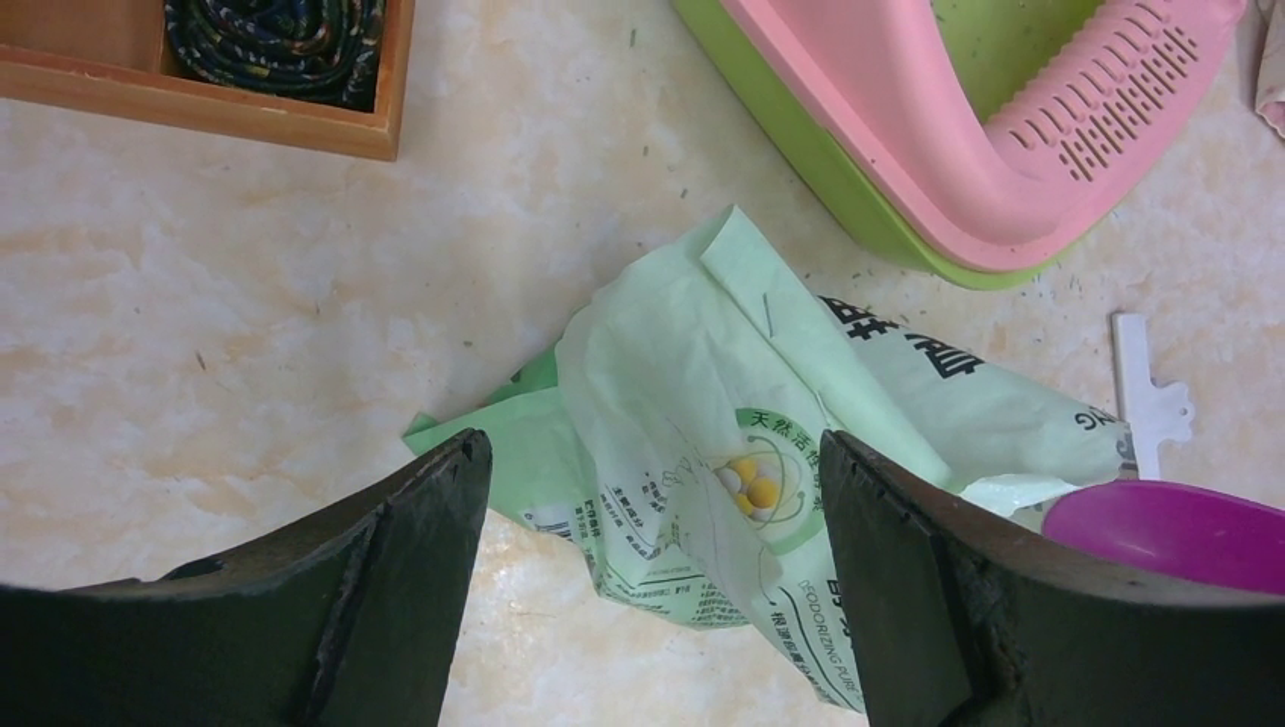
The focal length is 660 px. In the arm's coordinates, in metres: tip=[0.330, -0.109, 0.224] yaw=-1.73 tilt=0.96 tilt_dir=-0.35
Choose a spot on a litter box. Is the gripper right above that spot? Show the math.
Litter box: pixel (872, 79)
Spot straight below the gripper: (551, 422)
Gap right in the image ≈ 0.124 m
Gap up in the image ≈ 0.152 m
Image right, in the arm's axes = (cos(yaw), sin(yaw)) = (cos(-1.73), sin(-1.73)) = (-0.159, -0.987)
Image up, in the arm's axes = (-sin(yaw), cos(yaw)) = (0.987, -0.159)
Move = gap right * image right + gap up * image up = 0.124 * (-0.159, -0.987) + 0.152 * (0.987, -0.159) = (0.130, -0.147) m
New position = tip + move = (0.330, -0.109) + (0.130, -0.147) = (0.460, -0.256) m
Length of the move = sqrt(0.130^2 + (-0.147)^2) = 0.196 m
Lined up (within 0.02 m)? 0.196 >= 0.02, so no
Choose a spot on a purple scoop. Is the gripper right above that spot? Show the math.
Purple scoop: pixel (1193, 533)
Spot straight below the gripper: (551, 422)
Gap right in the image ≈ 0.191 m
Gap up in the image ≈ -0.032 m
Image right, in the arm's axes = (cos(yaw), sin(yaw)) = (cos(-1.73), sin(-1.73)) = (-0.159, -0.987)
Image up, in the arm's axes = (-sin(yaw), cos(yaw)) = (0.987, -0.159)
Move = gap right * image right + gap up * image up = 0.191 * (-0.159, -0.987) + (-0.032) * (0.987, -0.159) = (-0.062, -0.183) m
New position = tip + move = (0.330, -0.109) + (-0.062, -0.183) = (0.268, -0.292) m
Length of the move = sqrt((-0.062)^2 + (-0.183)^2) = 0.193 m
Lined up (within 0.02 m)? 0.193 >= 0.02, so no
